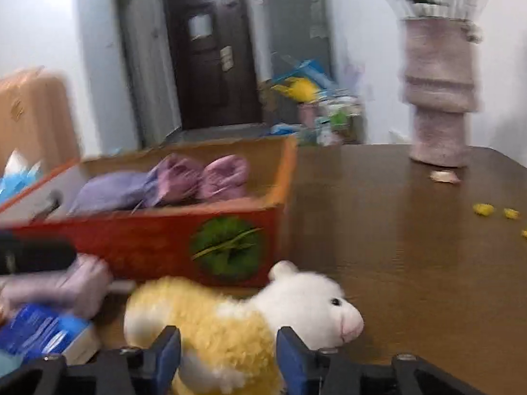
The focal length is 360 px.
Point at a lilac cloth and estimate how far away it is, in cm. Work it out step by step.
Pixel: (226, 178)
Opposite edges: (202, 178), (247, 178)
Span in the image = 247 − 202 = 45 px
Physical span ≈ 5.6 cm
Depth = focal length × physical span ÷ span in the image = 360 × 5.6 ÷ 45 = 44.8 cm
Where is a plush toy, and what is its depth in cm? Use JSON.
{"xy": [228, 381], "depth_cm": 12.8}
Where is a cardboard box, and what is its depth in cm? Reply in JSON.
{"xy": [228, 242], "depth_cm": 26.8}
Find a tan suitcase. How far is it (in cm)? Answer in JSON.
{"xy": [23, 110], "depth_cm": 54.1}
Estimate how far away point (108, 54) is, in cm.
285.1
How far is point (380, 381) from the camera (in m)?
0.084
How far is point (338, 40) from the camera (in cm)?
225.7
